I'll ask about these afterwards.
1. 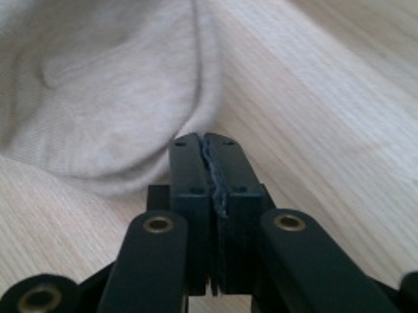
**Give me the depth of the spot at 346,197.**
4.6 inches

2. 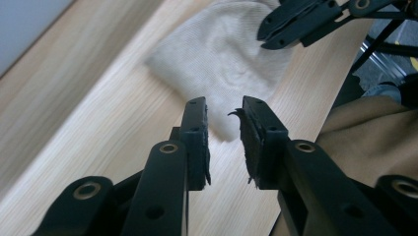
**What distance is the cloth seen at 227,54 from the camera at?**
6.8 inches

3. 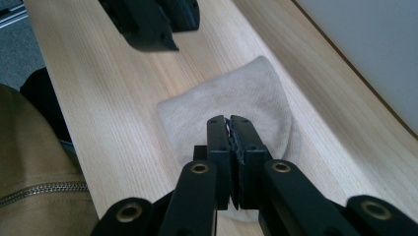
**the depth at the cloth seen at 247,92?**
6.6 inches

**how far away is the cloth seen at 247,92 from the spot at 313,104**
2.0 inches

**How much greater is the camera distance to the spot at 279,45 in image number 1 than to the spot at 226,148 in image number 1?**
1.9 inches

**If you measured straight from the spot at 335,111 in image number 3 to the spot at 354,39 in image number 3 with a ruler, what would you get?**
2.0 inches

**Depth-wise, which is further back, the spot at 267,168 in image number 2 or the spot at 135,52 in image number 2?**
the spot at 135,52 in image number 2

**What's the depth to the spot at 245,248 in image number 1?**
2.6 inches

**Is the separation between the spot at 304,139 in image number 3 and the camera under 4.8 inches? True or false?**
false

